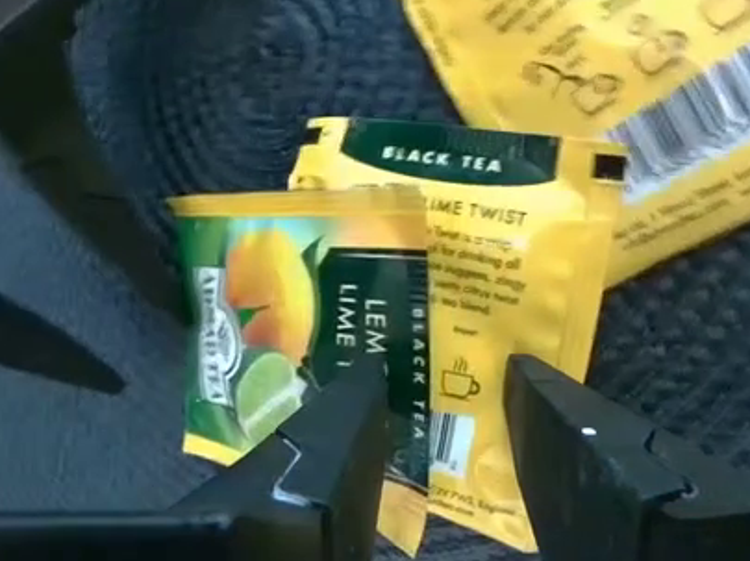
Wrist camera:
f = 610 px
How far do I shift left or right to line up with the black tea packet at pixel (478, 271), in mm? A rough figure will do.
right 3 millimetres
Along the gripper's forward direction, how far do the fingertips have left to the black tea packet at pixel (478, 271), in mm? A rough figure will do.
about 7 millimetres
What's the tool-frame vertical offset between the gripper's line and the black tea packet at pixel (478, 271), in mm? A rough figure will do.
up 20 millimetres
